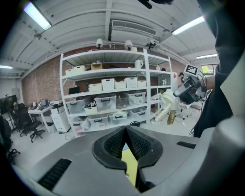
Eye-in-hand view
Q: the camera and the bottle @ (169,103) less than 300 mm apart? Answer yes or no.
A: yes
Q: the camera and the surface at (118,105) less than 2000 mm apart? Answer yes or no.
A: yes
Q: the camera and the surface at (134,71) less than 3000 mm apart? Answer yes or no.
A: yes
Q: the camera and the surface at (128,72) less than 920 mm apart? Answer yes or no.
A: no
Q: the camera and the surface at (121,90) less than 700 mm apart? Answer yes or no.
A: no
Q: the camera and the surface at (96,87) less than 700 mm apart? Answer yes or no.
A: no
